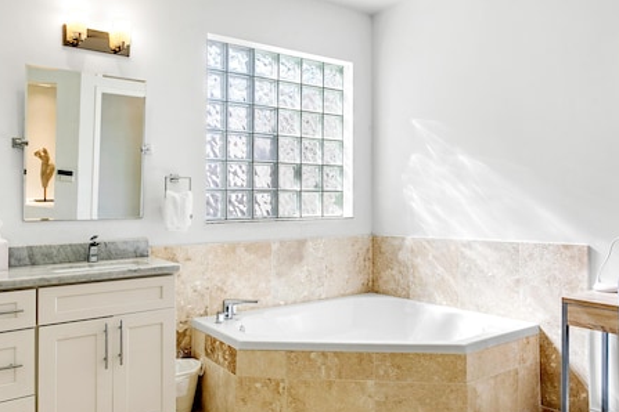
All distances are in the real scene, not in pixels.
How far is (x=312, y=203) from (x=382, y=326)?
1071 mm

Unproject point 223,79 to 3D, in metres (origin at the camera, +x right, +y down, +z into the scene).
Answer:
(-0.58, -0.86, 3.49)

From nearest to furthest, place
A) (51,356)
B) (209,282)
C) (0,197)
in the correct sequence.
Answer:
(51,356), (0,197), (209,282)

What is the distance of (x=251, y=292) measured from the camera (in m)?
3.38

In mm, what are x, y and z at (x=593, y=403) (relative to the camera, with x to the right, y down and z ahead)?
(1504, 1046, 2525)

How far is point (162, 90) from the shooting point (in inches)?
123

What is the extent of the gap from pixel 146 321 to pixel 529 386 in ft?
6.92

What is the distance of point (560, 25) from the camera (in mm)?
2752

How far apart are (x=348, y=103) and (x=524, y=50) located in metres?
1.47

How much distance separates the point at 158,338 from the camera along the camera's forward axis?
2534 mm

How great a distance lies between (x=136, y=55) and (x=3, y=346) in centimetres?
174

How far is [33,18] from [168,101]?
0.78 m

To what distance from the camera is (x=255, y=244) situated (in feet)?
11.2

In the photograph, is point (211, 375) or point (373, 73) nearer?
point (211, 375)

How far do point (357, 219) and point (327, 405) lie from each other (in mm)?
1777

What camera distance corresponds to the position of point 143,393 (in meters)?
2.48

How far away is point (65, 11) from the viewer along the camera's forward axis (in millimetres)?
2871

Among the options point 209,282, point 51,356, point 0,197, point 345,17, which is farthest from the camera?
point 345,17

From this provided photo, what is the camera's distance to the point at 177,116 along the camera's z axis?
3.19 meters

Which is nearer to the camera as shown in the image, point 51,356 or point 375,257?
point 51,356

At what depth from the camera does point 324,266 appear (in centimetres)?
374

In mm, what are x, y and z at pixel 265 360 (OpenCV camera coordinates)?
(-220, 784, 2545)
